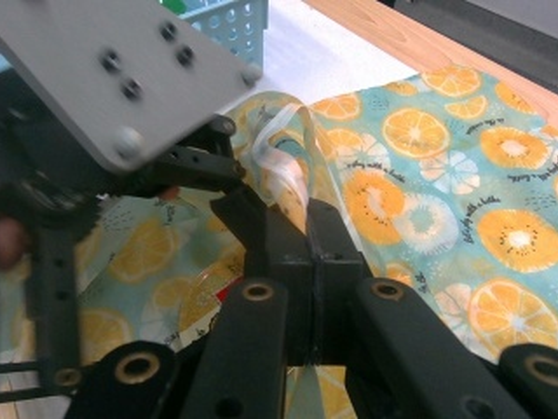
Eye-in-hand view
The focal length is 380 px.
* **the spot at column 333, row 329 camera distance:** 8.1cm
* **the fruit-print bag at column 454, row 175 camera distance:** 27.5cm
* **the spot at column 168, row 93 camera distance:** 11.1cm
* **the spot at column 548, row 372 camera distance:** 5.7cm
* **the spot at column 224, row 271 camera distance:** 21.2cm
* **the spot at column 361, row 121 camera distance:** 30.4cm
